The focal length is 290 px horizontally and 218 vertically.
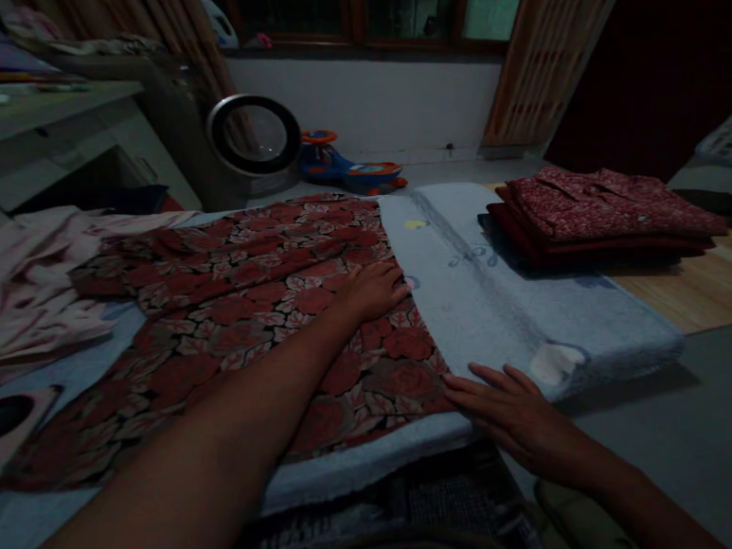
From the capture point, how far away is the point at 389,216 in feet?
2.350

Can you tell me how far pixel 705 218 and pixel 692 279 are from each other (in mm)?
158

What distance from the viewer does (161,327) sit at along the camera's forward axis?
47.1cm

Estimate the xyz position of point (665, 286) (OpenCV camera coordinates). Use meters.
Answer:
(0.496, 0.029, 0.434)

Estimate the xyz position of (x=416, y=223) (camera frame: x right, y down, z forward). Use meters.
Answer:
(0.118, -0.160, 0.665)

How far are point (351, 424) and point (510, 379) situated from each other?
0.630ft

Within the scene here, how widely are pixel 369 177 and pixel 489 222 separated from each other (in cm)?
142.8

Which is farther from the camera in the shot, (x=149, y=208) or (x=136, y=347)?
(x=149, y=208)

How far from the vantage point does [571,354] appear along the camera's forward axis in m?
0.356

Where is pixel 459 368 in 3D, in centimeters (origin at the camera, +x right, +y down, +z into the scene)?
(12.0, 15.7, 37.9)

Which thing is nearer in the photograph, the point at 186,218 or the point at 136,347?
the point at 136,347

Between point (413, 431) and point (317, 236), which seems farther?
point (317, 236)

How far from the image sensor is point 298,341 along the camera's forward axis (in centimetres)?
32.6

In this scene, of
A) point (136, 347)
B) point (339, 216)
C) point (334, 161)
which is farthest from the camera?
point (334, 161)

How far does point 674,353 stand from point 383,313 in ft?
1.340

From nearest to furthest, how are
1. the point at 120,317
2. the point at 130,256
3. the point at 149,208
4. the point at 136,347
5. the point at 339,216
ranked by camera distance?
the point at 136,347 → the point at 120,317 → the point at 130,256 → the point at 339,216 → the point at 149,208

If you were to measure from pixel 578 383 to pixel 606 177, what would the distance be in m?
0.470

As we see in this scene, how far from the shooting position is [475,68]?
1696 mm

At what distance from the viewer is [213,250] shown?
0.601m

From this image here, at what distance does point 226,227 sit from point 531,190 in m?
0.619

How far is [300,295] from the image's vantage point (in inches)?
19.51

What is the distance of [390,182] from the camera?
5.956 feet

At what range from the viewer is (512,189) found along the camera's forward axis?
1.575 feet
